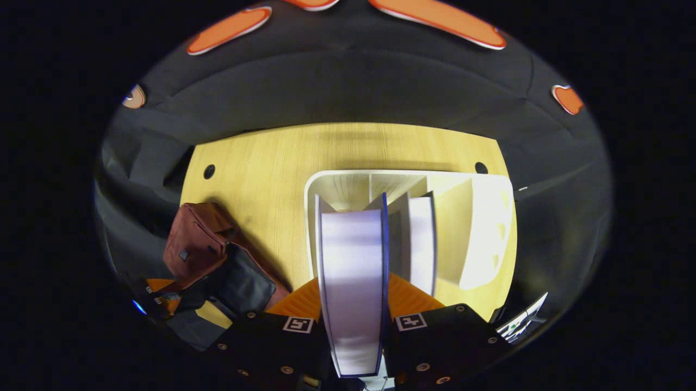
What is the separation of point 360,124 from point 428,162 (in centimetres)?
22.2

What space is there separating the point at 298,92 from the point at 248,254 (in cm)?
37.8

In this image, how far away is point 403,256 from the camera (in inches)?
7.13

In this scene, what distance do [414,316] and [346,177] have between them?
0.668 feet

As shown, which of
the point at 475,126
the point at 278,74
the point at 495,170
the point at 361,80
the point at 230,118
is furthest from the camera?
the point at 495,170

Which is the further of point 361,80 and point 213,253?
point 213,253

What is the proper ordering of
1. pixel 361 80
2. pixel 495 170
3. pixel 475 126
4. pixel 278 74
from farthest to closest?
1. pixel 495 170
2. pixel 475 126
3. pixel 361 80
4. pixel 278 74

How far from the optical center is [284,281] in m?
0.368

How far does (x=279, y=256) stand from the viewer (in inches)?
14.91

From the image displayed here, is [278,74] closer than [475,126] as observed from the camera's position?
Yes

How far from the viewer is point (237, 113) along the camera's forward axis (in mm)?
271

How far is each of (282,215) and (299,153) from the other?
0.610 feet

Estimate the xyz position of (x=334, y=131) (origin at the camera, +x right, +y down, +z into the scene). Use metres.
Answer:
(-0.043, -0.215, 0.444)

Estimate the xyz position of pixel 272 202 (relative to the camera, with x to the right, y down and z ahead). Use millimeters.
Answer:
(-193, 6, 404)

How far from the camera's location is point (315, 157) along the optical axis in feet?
1.402

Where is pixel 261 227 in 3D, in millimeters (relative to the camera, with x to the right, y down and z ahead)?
(-219, 76, 392)

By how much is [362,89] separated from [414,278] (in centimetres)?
31.8

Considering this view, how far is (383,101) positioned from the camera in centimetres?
28.4

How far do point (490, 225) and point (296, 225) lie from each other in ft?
1.319

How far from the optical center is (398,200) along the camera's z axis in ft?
0.654

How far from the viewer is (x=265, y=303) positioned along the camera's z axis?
0.323 m

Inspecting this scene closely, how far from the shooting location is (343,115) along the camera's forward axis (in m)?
0.368

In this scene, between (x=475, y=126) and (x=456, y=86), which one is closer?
(x=456, y=86)
